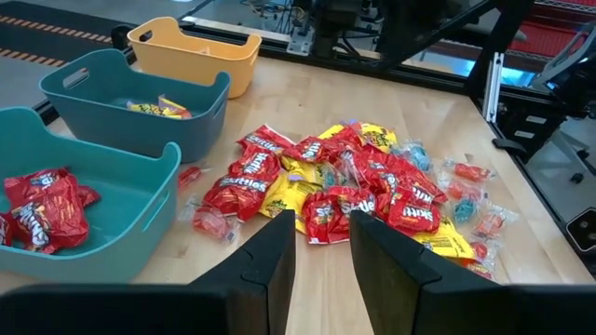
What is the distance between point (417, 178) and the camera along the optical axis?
1.337 ft

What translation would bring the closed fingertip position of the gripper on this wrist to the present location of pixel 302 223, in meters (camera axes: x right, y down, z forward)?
(-0.008, 0.042, 0.236)

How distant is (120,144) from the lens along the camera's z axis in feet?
1.238

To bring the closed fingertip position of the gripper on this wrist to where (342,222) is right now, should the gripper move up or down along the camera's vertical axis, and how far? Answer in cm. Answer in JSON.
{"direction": "down", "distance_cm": 3.8}

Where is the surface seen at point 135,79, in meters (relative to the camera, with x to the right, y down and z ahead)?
(-0.252, -0.139, 0.457)

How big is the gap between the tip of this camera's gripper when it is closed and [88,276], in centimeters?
22.1

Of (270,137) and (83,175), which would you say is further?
(270,137)

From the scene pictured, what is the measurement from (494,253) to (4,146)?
552 mm

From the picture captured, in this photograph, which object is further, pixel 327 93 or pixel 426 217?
pixel 327 93

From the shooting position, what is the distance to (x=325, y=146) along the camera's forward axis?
0.434 m

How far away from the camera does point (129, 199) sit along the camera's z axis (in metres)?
0.333

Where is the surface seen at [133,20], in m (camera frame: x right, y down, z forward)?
(-1.616, -1.460, 2.893)

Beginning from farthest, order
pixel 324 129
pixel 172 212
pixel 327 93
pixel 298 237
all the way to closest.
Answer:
pixel 327 93 > pixel 324 129 > pixel 298 237 > pixel 172 212

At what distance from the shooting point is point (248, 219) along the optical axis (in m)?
0.329

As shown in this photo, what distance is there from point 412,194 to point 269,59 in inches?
18.81

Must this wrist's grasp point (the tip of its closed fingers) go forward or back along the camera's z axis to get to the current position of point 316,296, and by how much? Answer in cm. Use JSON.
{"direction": "forward", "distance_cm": 17.8}

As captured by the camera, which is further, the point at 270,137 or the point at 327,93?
the point at 327,93

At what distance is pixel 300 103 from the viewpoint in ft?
1.837

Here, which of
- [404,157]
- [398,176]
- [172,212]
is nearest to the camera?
[172,212]

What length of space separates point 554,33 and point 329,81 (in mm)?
2603

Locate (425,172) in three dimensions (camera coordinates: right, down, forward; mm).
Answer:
(185, 3, 447)

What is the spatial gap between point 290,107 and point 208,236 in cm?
30.3

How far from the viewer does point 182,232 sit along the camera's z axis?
0.317 metres

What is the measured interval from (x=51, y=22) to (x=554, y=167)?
13.638ft

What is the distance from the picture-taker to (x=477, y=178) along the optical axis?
0.458 meters

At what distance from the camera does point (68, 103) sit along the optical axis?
0.336 meters
